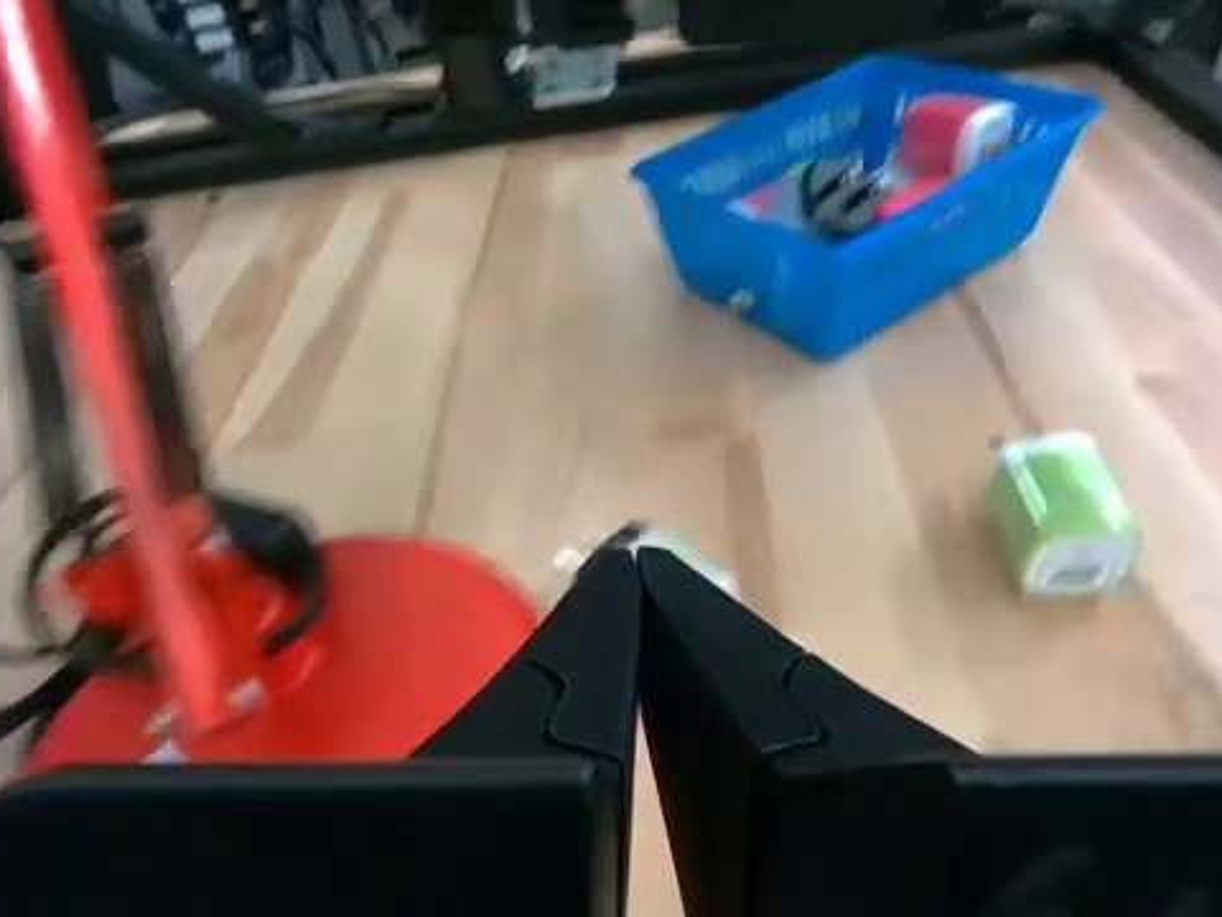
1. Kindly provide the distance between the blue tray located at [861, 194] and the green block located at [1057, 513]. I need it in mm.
Roughly 150 millimetres.
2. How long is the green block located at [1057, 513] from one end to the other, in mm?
Roughly 46 millimetres.
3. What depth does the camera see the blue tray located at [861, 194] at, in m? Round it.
Roughly 0.31 metres.
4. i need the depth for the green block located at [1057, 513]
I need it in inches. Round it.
Roughly 9 inches.
